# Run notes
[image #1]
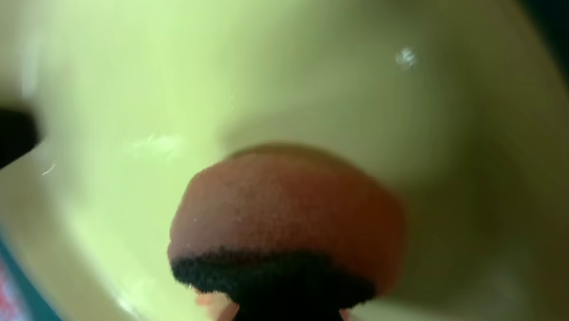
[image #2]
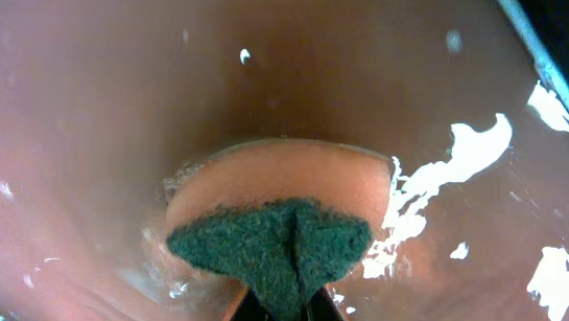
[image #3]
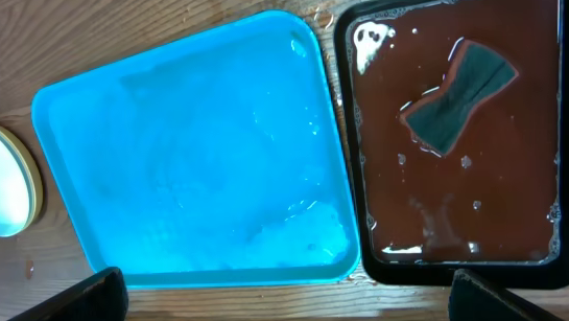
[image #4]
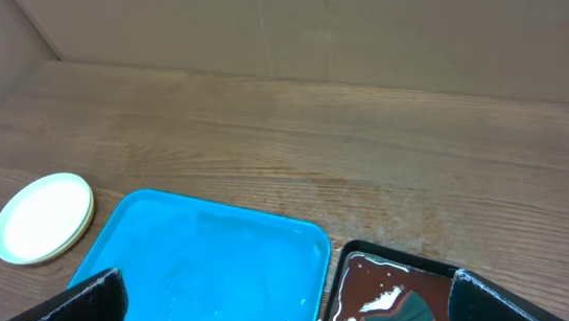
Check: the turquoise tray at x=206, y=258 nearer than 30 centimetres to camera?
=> no
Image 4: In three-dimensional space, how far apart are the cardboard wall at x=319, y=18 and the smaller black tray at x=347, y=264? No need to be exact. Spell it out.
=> forty-eight centimetres
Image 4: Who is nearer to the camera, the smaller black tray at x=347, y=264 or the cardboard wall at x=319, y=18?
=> the smaller black tray
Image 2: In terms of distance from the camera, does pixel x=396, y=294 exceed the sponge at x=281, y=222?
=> yes
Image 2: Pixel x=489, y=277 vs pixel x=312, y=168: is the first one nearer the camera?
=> no
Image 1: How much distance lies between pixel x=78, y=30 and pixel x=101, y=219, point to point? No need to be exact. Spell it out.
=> seven centimetres
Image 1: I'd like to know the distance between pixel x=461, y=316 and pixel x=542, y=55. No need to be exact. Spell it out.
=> seven centimetres
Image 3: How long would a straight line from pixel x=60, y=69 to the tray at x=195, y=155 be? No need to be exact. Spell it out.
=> twenty-two centimetres
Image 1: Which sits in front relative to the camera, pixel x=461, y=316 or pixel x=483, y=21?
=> pixel x=483, y=21
